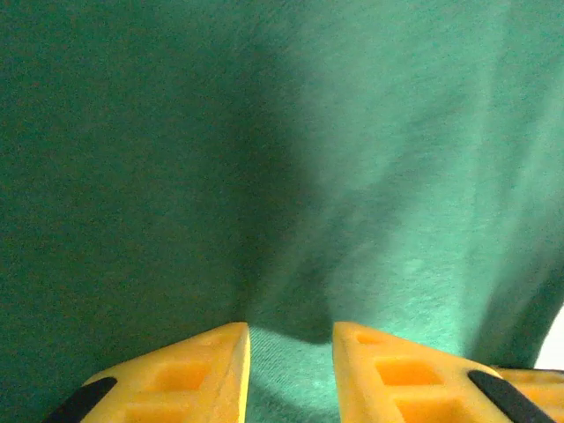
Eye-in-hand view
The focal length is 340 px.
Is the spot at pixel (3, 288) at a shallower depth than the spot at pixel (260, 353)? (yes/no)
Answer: Yes
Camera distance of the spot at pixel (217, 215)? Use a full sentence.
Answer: Seen from the camera, the spot at pixel (217, 215) lies at a depth of 8.5 centimetres.
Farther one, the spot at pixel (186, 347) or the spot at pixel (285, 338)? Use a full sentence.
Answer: Of the spot at pixel (186, 347) and the spot at pixel (285, 338), the one farther from the camera is the spot at pixel (285, 338).
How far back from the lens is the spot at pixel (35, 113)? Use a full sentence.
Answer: The distance between the lens and the spot at pixel (35, 113) is 6.5 centimetres.
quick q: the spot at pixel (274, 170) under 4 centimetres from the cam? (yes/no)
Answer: No
